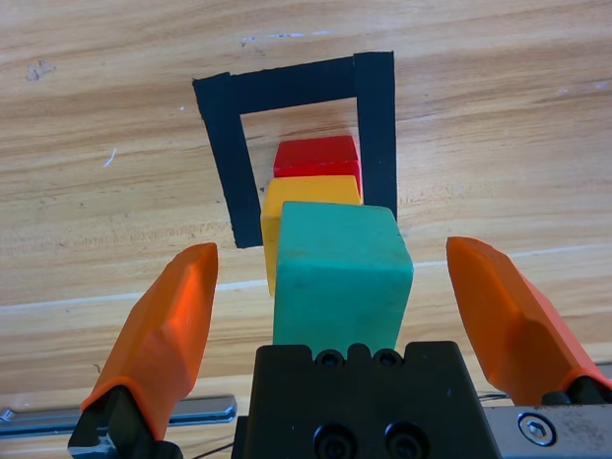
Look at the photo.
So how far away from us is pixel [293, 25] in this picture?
About 0.186 m.
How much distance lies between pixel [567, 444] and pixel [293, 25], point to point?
I'd say 0.188 m.
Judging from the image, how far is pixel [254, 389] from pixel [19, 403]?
Close to 0.371 m.
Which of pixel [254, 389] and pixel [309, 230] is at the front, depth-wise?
Pixel [254, 389], it seems.
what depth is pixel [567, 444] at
Its depth is about 0.065 m.
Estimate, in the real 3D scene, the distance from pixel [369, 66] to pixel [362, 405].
Around 0.171 m, point to point.
